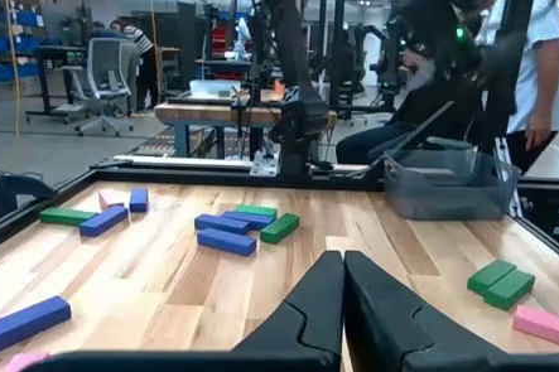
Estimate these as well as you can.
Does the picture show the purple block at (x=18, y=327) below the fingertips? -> yes
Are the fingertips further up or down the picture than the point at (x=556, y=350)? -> up
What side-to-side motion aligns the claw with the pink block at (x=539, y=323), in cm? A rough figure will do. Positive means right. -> 21
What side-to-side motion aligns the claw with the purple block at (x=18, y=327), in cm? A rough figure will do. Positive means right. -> -26
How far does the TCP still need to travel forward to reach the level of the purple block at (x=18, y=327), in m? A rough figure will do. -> 0.19
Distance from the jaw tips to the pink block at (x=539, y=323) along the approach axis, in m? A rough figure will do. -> 0.23
